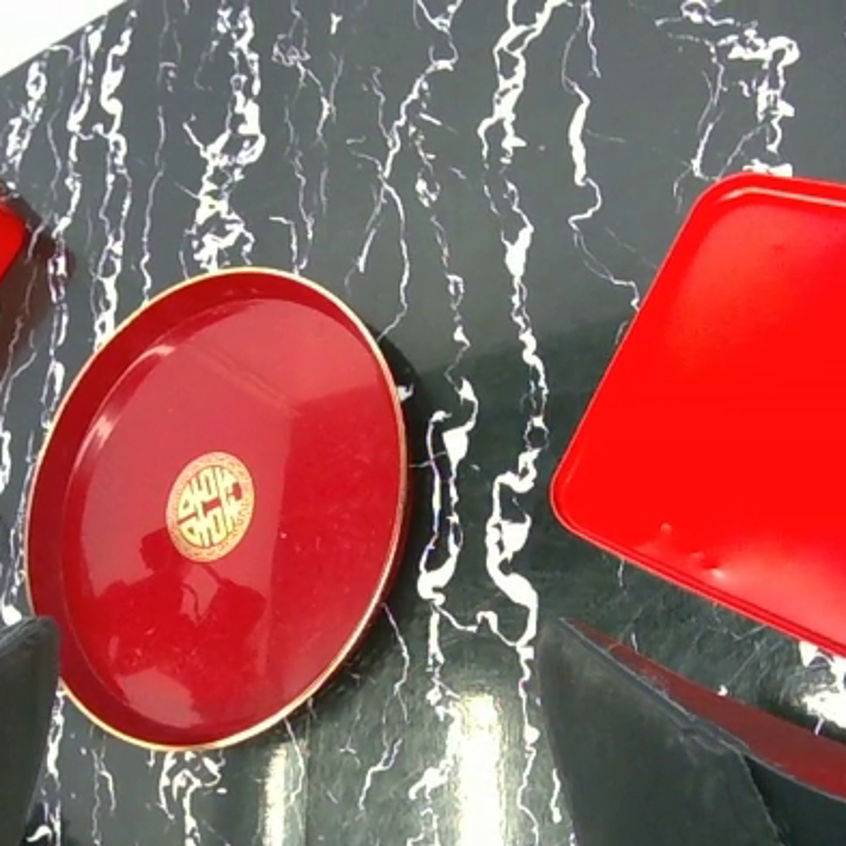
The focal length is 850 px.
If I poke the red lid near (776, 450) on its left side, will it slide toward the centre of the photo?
No.

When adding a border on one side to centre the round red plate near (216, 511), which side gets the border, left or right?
Left.

